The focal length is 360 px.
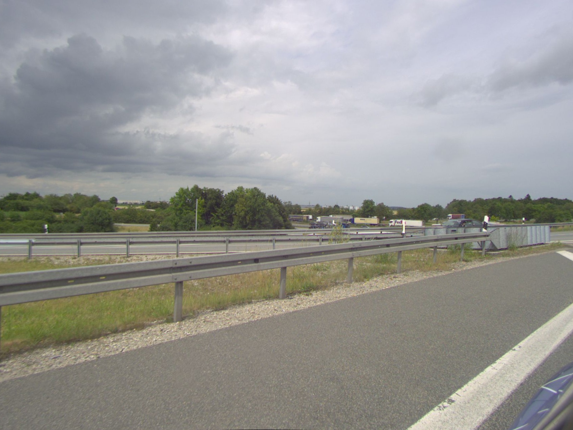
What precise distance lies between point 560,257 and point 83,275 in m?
15.1

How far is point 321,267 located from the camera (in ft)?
32.6

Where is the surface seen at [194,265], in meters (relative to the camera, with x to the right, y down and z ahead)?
(-3.33, 1.76, 12.72)

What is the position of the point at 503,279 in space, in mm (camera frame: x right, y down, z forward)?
(4674, 1338, 7968)

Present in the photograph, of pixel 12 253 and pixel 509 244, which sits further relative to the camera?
pixel 12 253

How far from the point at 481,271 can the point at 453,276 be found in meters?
1.21

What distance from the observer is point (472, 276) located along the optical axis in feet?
27.4

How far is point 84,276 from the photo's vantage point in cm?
1009

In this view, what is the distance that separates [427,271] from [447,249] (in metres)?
6.88

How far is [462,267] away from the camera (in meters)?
10.0

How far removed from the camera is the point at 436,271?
9.27 metres

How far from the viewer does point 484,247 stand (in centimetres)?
1356

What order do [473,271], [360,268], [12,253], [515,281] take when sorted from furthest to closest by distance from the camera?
1. [12,253]
2. [360,268]
3. [473,271]
4. [515,281]

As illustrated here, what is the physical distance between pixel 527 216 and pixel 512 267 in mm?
28385

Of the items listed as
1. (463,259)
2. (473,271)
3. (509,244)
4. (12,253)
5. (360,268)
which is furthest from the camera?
(12,253)

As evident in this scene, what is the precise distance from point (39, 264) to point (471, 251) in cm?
1628

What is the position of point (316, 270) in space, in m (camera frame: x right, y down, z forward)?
(0.80, 1.43, 9.72)

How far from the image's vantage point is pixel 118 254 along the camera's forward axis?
14522 mm

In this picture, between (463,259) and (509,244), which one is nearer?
(463,259)

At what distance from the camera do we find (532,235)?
16.2 m

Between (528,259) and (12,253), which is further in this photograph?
(12,253)

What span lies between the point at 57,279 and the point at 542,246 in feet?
60.5

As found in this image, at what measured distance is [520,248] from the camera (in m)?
14.5
